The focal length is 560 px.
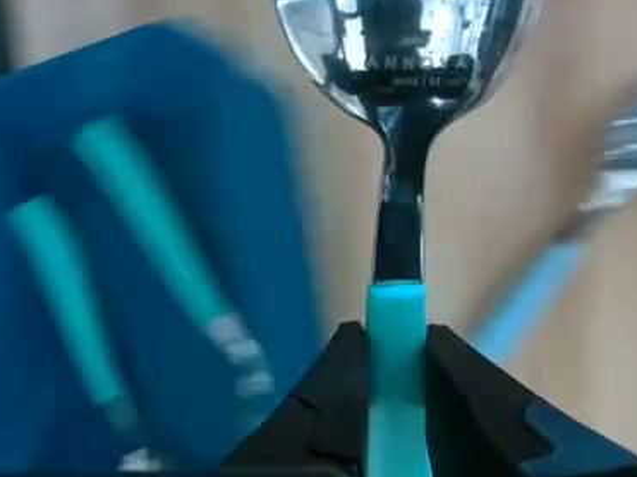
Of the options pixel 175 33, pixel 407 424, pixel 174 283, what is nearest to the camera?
pixel 407 424

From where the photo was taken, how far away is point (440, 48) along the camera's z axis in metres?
0.10

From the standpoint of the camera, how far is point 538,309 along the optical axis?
206mm

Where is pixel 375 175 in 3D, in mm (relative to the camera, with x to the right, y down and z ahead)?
(23, -25, 229)

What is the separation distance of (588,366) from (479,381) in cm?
14.7

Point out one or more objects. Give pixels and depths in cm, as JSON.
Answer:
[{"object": "teal-handled spoon", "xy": [399, 160], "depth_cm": 10.4}]

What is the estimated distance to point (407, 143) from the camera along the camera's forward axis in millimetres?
103

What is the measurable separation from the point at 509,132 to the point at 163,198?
0.523 feet

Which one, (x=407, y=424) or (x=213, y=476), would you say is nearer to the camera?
(x=213, y=476)

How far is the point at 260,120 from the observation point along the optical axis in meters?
0.24

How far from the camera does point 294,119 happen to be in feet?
0.79

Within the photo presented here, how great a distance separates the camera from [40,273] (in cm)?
30.8

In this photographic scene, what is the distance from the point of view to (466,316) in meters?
0.22

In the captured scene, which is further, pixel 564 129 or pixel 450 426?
pixel 564 129

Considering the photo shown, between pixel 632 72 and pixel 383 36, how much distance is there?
13.0 cm

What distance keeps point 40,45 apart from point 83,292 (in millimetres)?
130

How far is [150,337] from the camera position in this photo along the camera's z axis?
0.29 meters

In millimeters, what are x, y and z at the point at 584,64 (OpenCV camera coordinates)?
(93, -61, 190)
